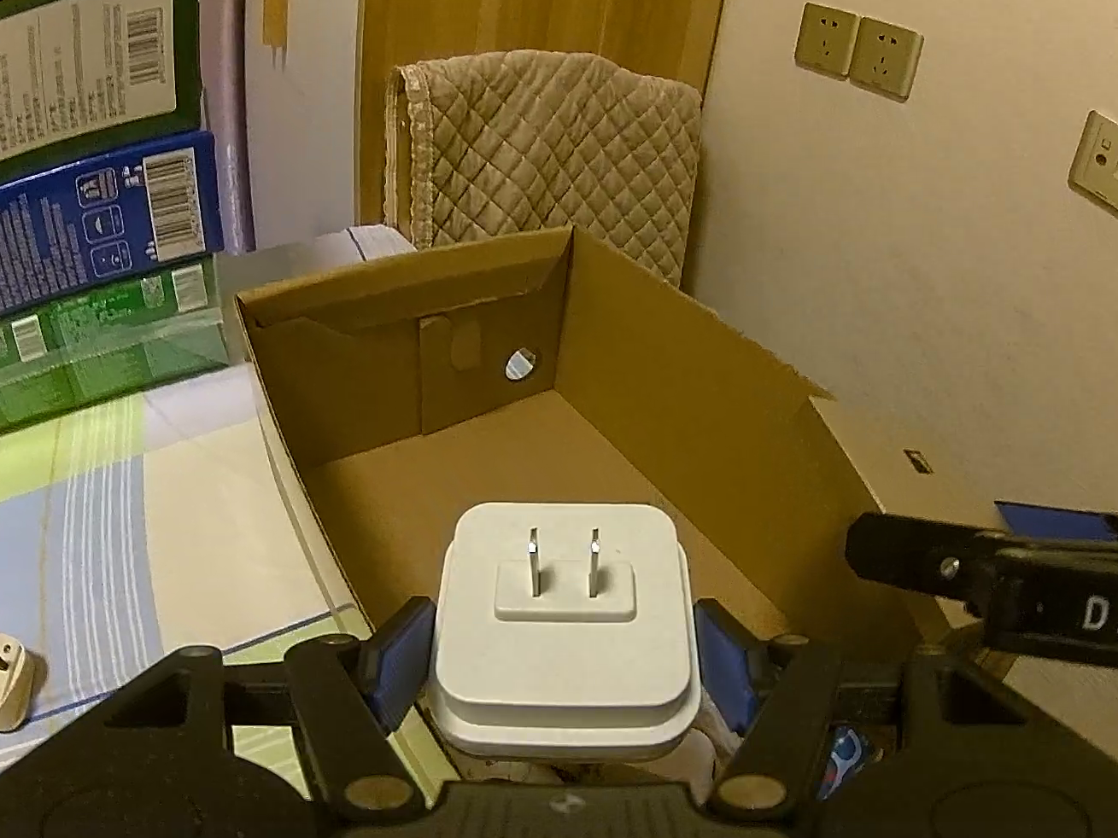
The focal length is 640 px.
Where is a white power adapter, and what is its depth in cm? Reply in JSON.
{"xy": [565, 640], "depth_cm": 12.7}
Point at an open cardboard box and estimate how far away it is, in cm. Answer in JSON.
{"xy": [693, 427], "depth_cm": 35.4}
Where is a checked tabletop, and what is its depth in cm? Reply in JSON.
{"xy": [113, 512], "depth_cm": 32.4}
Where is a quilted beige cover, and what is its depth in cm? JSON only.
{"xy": [548, 162], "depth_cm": 66.6}
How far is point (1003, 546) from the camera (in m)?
0.115
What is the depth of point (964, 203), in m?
0.570
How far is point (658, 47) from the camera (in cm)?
70.8
